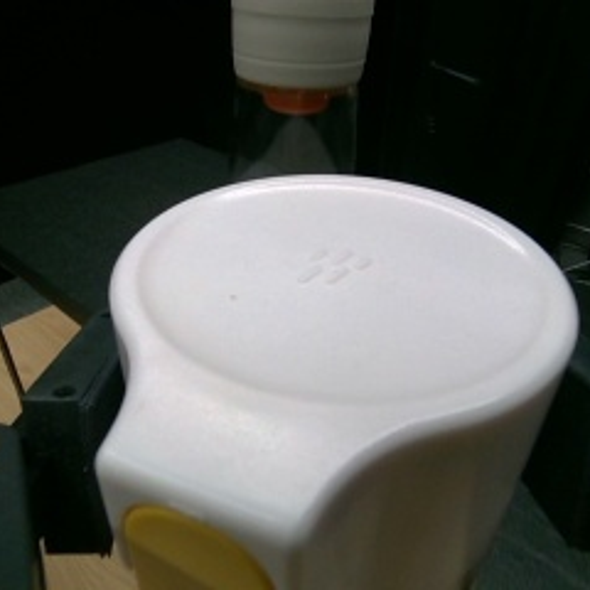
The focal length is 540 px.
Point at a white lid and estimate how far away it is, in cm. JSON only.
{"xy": [298, 38], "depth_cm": 20.3}
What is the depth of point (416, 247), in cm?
8.2
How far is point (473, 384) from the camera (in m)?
0.060
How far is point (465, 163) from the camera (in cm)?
167.6
